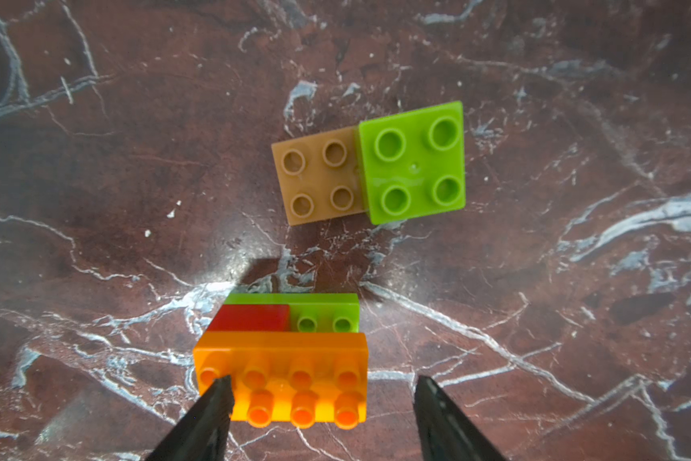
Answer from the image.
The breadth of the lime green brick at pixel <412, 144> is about 0.033m.
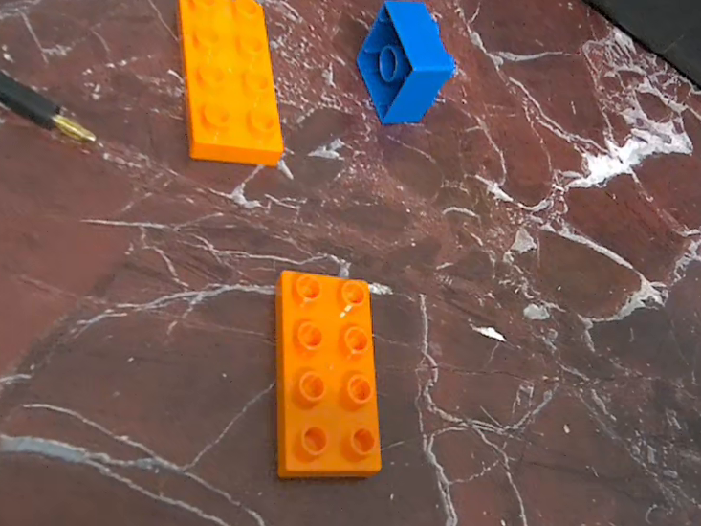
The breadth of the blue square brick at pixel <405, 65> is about 0.037m.
